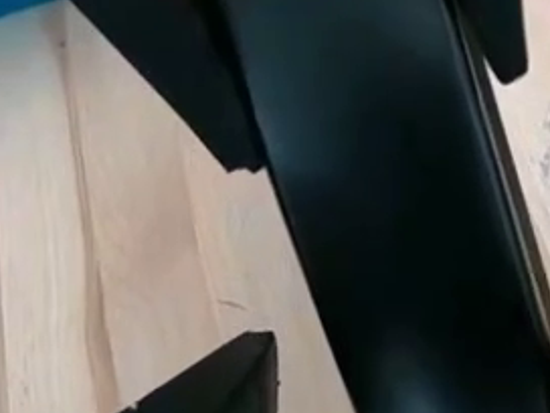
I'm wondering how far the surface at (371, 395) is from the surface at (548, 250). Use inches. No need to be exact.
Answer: 7 in.
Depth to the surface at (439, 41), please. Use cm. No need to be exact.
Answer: 8 cm.
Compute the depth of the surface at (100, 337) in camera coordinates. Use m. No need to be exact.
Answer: 0.29 m.
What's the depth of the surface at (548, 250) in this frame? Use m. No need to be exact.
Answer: 0.25 m.
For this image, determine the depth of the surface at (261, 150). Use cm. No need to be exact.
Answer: 10 cm.
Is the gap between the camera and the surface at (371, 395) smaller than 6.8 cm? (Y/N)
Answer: N.
